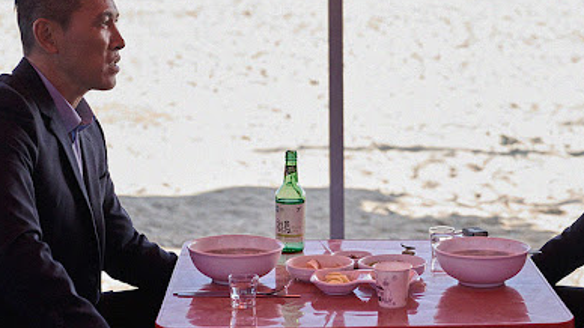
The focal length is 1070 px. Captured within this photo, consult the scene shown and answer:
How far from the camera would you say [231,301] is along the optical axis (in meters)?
2.11

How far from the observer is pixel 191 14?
16721 mm

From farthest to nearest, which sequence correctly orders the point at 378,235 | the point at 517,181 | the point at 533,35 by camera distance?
1. the point at 533,35
2. the point at 517,181
3. the point at 378,235

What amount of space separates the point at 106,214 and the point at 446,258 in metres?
0.91

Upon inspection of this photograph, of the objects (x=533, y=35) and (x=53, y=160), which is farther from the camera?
(x=533, y=35)

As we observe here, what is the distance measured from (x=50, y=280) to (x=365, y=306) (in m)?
0.60

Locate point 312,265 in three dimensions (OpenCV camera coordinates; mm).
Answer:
(44, 219, 2297)

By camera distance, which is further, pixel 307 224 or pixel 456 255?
pixel 307 224

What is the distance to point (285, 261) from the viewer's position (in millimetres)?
2519

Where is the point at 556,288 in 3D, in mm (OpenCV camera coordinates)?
(656, 309, 2618)

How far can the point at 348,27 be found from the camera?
15849mm

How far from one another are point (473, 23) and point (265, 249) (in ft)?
47.9

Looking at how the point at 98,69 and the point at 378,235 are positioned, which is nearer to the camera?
the point at 98,69

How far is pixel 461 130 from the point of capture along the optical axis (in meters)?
10.7

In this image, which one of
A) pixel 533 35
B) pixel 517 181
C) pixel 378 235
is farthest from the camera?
pixel 533 35

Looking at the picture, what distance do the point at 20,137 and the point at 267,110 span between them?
952cm

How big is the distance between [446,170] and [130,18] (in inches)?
342

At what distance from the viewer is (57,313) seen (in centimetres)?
205

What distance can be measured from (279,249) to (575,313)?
2.66 feet

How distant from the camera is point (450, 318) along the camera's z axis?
197 cm

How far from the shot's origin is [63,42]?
2.41 metres

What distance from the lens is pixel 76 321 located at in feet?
6.72

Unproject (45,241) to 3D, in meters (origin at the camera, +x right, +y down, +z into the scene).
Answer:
(-0.52, 0.16, 2.28)
